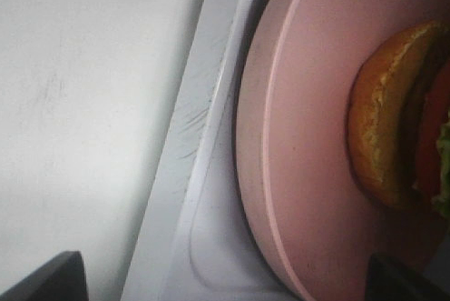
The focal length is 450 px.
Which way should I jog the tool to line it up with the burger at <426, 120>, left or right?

Right

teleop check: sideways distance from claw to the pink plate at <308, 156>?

Right by 0.048 meters

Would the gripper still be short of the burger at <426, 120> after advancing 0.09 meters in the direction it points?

Yes

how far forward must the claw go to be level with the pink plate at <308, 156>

About 0.134 meters

